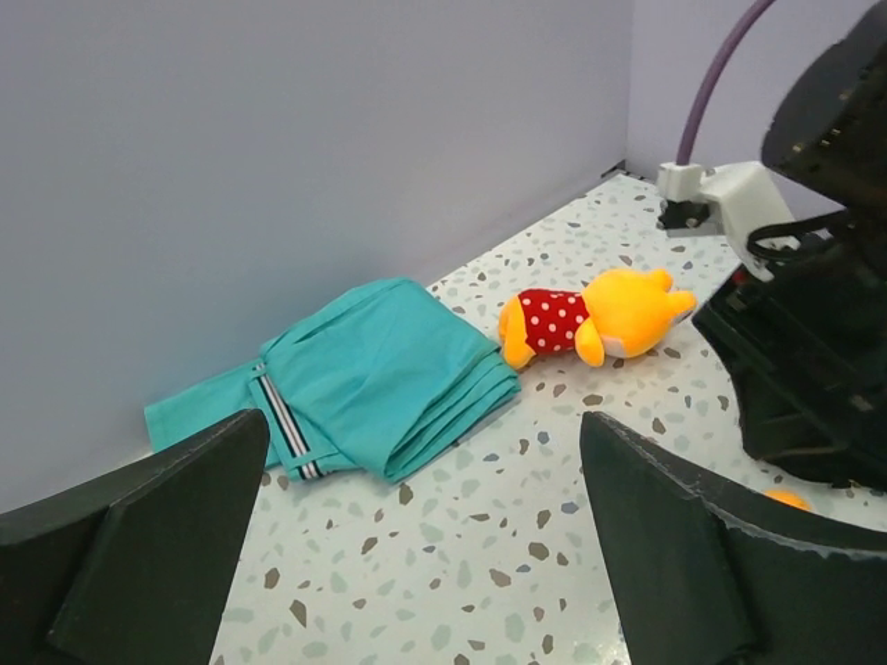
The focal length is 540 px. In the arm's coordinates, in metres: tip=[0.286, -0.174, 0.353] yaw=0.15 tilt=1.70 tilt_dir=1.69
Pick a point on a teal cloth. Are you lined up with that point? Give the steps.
Teal cloth: at (383, 377)
Where the gripper would land if lowered straight down: below the picture
Gap right in the picture ≈ -0.109 m
Gap up in the picture ≈ 0.313 m
Picture right, in the arm's axes = (cos(yaw), sin(yaw)) = (cos(0.15), sin(0.15)) = (0.989, 0.149)
Picture up, in the arm's axes = (-sin(yaw), cos(yaw)) = (-0.149, 0.989)
Move = gap right × picture right + gap up × picture up = -0.109 × (0.989, 0.149) + 0.313 × (-0.149, 0.989) = (-0.154, 0.293) m
Goal = tip + move = (0.286, -0.174) + (-0.154, 0.293) = (0.132, 0.119) m
Distance to move = √((-0.154)² + 0.293²) = 0.331 m
Lined up (within 0.02 m)? 0.331 ≥ 0.02, so no
